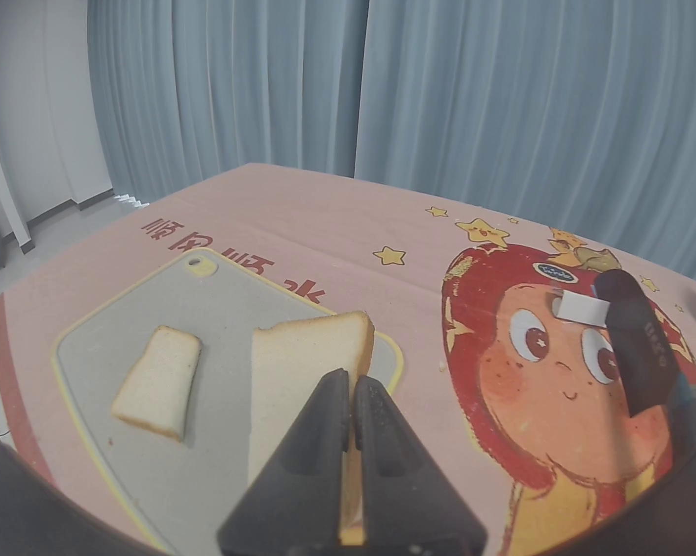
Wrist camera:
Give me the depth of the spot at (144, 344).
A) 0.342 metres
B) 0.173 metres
B) 0.173 metres
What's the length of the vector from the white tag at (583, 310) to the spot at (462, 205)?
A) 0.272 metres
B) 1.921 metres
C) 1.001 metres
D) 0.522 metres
A) 0.272 metres
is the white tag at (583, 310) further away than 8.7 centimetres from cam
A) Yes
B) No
A) Yes
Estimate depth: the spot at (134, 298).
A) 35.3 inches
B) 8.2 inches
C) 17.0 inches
B) 8.2 inches
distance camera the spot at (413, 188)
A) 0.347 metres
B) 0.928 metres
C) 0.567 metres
B) 0.928 metres
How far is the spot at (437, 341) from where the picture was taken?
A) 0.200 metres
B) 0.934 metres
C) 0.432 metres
A) 0.200 metres
